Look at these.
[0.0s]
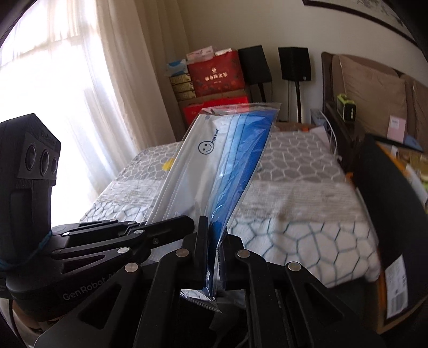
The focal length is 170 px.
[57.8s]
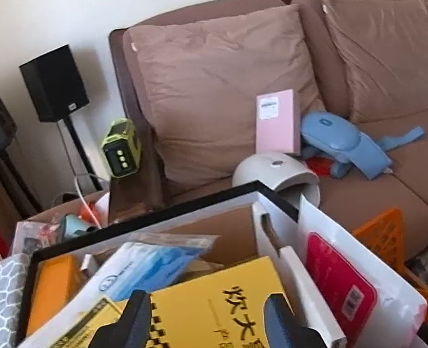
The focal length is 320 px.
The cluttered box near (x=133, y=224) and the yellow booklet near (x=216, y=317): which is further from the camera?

cluttered box

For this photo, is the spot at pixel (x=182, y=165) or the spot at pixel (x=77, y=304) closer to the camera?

spot at pixel (x=77, y=304)

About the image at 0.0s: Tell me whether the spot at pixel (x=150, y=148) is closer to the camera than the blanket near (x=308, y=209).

no

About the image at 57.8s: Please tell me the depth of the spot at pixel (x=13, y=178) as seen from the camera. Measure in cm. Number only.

100.5

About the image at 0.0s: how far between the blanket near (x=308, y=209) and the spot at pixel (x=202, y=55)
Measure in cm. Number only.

86.0

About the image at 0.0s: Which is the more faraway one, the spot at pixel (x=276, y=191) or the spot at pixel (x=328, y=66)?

spot at pixel (x=328, y=66)

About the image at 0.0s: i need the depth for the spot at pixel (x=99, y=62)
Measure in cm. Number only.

40.9

